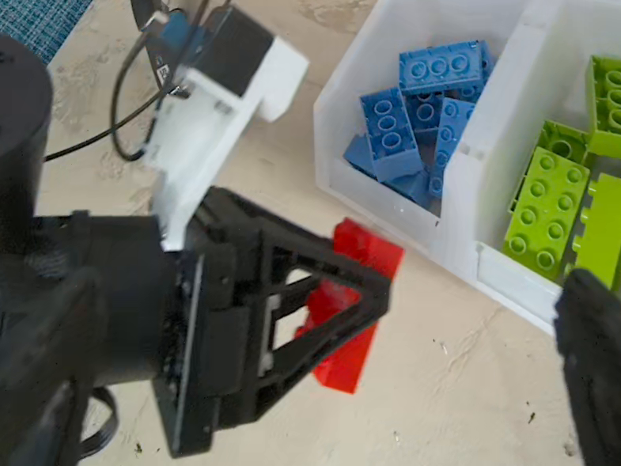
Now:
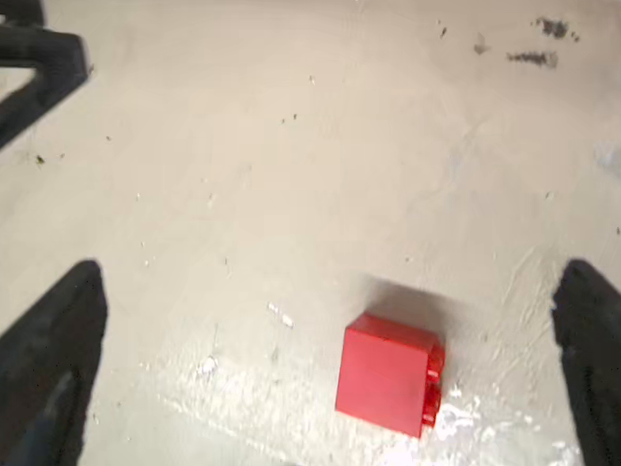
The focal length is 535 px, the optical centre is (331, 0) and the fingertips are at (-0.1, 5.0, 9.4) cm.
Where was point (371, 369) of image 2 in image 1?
out of view
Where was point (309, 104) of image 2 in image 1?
[390, 465]
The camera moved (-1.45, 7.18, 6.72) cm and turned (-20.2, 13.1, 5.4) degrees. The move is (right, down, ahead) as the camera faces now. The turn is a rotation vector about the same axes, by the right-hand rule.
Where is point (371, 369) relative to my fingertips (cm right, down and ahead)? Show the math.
Match in image 1: out of view, so can't triangulate
Depth: about 23.5 cm
Right of the camera: about 1.8 cm
Down from the camera: about 15.2 cm
Offset = (right, down, depth) - fingertips = (1.8, 15.2, 23.5) - (-0.1, 5.0, 9.4) = (1.9, 10.2, 14.1) cm
Is that point where the fingertips would close? no
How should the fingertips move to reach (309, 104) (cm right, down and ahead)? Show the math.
Match in image 1: (390, 465)
Lens distortion: small, but non-square pixels can throw off triangulation
Depth: about 31.0 cm
Right of the camera: about -1.3 cm
Down from the camera: about 5.6 cm
Offset = (right, down, depth) - fingertips = (-1.3, 5.6, 31.0) - (-0.1, 5.0, 9.4) = (-1.2, 0.6, 21.6) cm
Is that point where the fingertips would close? no
